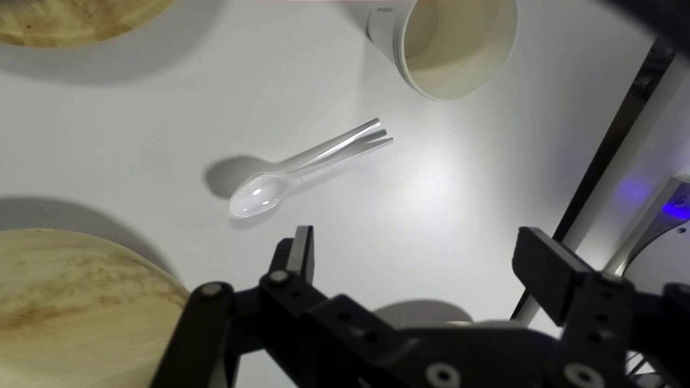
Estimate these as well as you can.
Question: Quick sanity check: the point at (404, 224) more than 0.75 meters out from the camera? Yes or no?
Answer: no

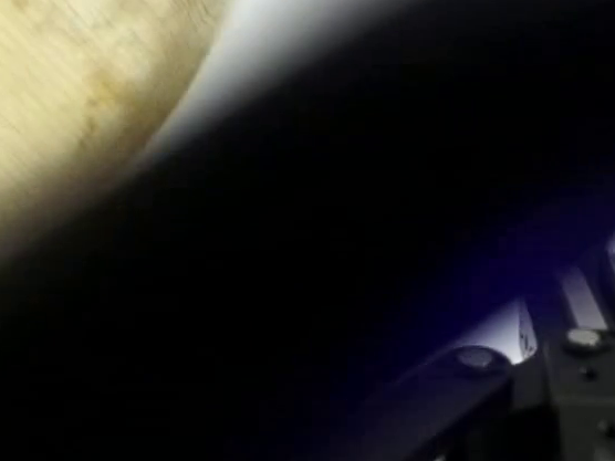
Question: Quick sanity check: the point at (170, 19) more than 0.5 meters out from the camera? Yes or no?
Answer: no

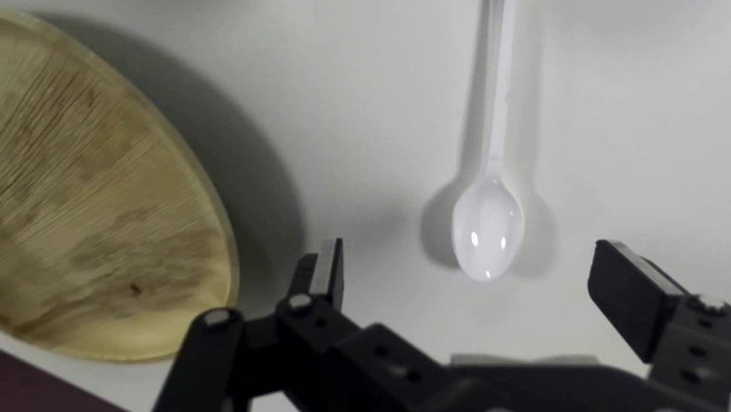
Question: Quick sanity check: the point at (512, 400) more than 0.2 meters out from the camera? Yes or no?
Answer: no

